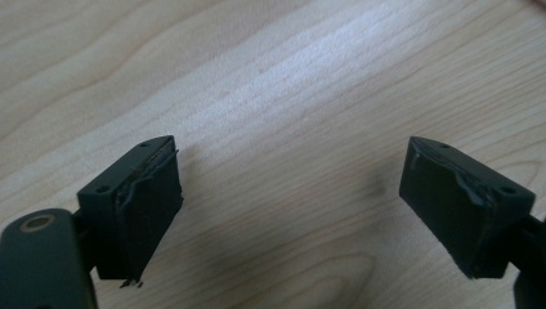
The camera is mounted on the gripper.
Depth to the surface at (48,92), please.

Approximately 10.6 cm.

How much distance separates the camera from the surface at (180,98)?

The camera is 10.8 cm from the surface at (180,98).

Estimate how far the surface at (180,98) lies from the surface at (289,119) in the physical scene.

Looks like 4.2 cm.

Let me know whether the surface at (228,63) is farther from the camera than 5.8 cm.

Yes

